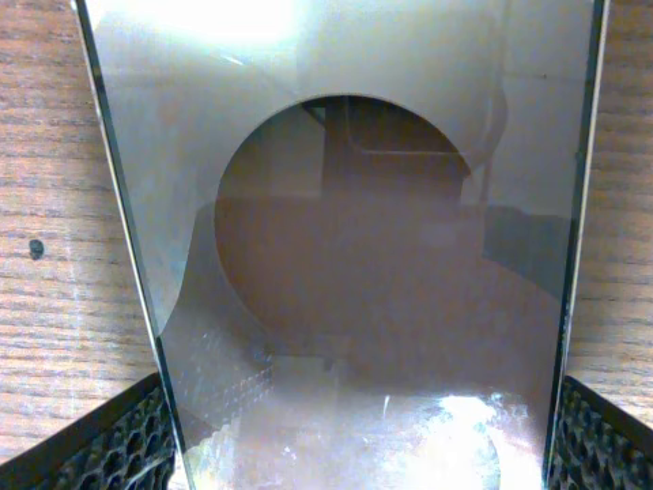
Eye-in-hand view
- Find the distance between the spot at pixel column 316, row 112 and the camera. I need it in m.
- It's about 0.076 m away.
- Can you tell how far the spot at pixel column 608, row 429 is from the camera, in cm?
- Approximately 7.0 cm.
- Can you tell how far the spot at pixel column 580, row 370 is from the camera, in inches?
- Maybe 3.5 in.
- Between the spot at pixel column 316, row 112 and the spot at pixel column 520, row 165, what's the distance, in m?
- About 0.037 m.
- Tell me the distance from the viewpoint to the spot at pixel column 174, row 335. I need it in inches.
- Looks like 3.7 in.
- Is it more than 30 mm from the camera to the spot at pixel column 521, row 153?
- yes
